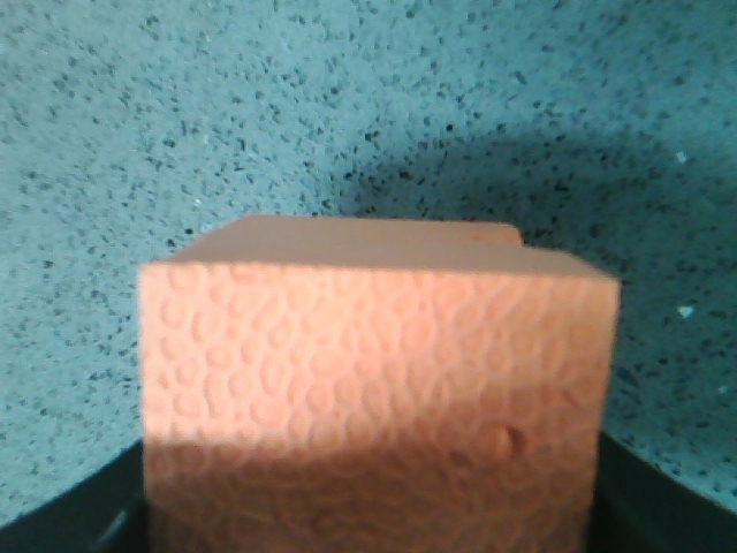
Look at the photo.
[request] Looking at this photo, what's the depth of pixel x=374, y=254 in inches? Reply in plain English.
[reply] Approximately 3.1in.
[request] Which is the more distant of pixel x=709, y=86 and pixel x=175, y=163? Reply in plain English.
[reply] Pixel x=175, y=163 lies farther out.
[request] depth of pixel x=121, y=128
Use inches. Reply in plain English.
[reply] Looks like 6.7in.
